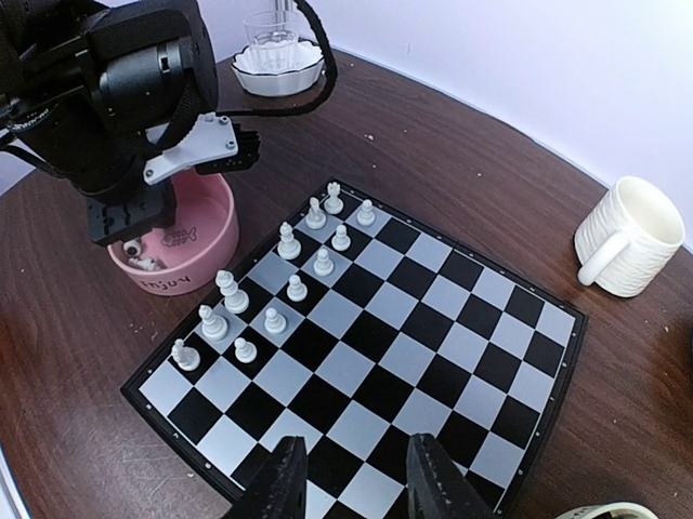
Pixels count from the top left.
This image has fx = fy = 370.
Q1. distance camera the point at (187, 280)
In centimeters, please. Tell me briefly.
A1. The z-distance from the camera to the point at (187, 280) is 28.8 centimeters.

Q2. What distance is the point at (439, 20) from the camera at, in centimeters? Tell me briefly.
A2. The camera sees the point at (439, 20) at a depth of 46.5 centimeters.

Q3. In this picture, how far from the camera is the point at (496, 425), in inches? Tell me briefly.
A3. The point at (496, 425) is at a depth of 9.0 inches.

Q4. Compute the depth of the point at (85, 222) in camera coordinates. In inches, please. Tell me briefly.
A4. Looking through the camera, the point at (85, 222) is about 13.6 inches away.

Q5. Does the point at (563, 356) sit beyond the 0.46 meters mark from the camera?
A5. nope

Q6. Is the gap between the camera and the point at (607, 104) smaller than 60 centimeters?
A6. yep

